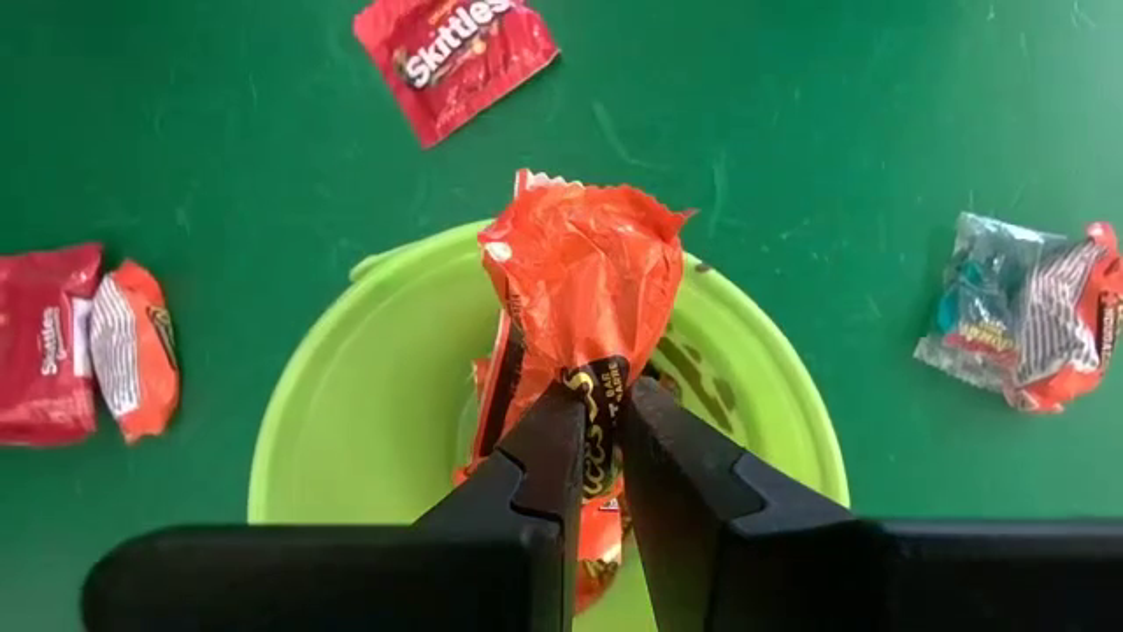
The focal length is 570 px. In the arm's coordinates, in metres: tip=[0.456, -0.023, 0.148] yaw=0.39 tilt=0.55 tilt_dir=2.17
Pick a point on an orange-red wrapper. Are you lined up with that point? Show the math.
Orange-red wrapper: at (588, 283)
Where the gripper would land: (625, 413)
Offset right in the picture ~ -0.004 m
Offset up in the picture ~ 0.023 m
Picture right, in the arm's axes = (cos(yaw), sin(yaw)) = (cos(0.39), sin(0.39)) = (0.925, 0.380)
Picture up, in the arm's axes = (-sin(yaw), cos(yaw)) = (-0.380, 0.925)
Move = offset right * picture right + offset up * picture up = -0.004 * (0.925, 0.380) + 0.023 * (-0.380, 0.925) = (-0.012, 0.020) m
New position = tip + move = (0.456, -0.023) + (-0.012, 0.020) = (0.444, -0.003) m
Distance to move = sqrt((-0.012)**2 + 0.020**2) = 0.023 m
Lined up (within 0.02 m)? 0.023 >= 0.02, so no
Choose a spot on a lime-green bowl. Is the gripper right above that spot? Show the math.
Lime-green bowl: at (353, 441)
Where the gripper would land: (625, 413)
Offset right in the picture ~ -0.082 m
Offset up in the picture ~ -0.008 m
Picture right, in the arm's axes = (cos(yaw), sin(yaw)) = (cos(0.39), sin(0.39)) = (0.925, 0.380)
Picture up, in the arm's axes = (-sin(yaw), cos(yaw)) = (-0.380, 0.925)
Move = offset right * picture right + offset up * picture up = -0.082 * (0.925, 0.380) + (-0.008) * (-0.380, 0.925) = (-0.073, -0.039) m
New position = tip + move = (0.456, -0.023) + (-0.073, -0.039) = (0.383, -0.062) m
Distance to move = sqrt((-0.073)**2 + (-0.039)**2) = 0.083 m
Lined up (within 0.02 m)? 0.083 >= 0.02, so no
